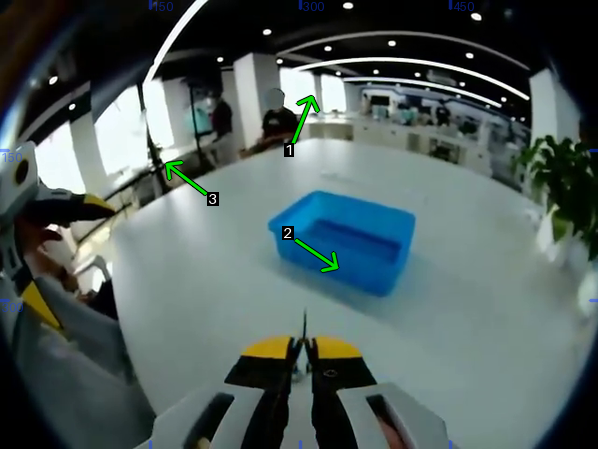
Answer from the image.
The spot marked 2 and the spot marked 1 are 5.71 metres apart.
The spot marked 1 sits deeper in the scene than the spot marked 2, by 4.17 metres.
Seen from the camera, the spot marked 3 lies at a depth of 1.61 metres.
